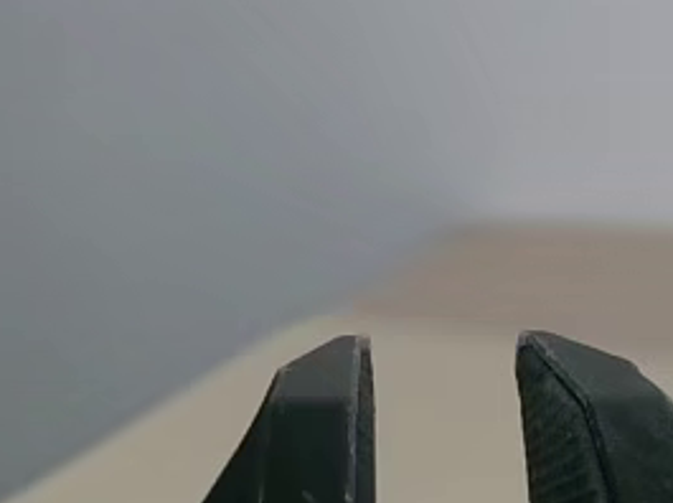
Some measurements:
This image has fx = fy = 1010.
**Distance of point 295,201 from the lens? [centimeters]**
That's 77cm.

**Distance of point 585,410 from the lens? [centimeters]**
8cm from the camera.

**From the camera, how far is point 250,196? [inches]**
Around 31in.

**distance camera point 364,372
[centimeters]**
That's 9cm.

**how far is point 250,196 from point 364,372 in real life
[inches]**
Close to 28in.

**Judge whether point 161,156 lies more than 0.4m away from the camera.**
Yes

